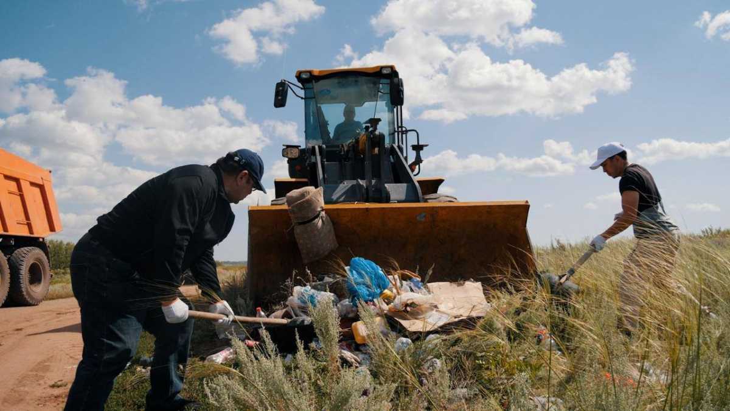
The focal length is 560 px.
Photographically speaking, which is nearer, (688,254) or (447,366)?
(447,366)

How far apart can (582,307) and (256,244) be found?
3286 millimetres

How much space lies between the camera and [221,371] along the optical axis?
348 cm

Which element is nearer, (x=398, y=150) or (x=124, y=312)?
(x=124, y=312)

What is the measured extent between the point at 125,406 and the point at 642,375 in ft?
10.2

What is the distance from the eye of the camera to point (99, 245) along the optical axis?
3.14 meters

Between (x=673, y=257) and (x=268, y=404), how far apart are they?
3.11 m

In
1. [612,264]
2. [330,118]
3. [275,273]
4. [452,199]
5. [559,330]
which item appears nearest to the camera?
[559,330]

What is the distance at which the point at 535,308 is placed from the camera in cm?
386

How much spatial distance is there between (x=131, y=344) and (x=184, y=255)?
556 millimetres

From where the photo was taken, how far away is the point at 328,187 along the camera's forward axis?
23.6ft

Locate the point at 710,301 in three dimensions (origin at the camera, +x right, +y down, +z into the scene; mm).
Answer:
(2134, 594, 3467)

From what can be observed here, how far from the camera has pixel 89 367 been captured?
2941mm

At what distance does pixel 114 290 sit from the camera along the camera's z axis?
10.1 feet

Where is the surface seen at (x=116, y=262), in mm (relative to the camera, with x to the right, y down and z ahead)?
(-1383, 315, 3121)

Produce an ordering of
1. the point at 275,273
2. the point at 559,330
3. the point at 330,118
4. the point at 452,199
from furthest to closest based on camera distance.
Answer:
the point at 330,118
the point at 452,199
the point at 275,273
the point at 559,330

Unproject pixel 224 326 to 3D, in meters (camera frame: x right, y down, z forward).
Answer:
(-0.98, 0.84, 3.91)

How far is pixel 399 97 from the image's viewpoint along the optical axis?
8117 millimetres

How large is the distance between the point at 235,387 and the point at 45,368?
3290mm

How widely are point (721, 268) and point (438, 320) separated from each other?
74.5 inches

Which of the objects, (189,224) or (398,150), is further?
(398,150)

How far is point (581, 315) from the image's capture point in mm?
3461

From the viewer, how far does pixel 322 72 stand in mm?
8609
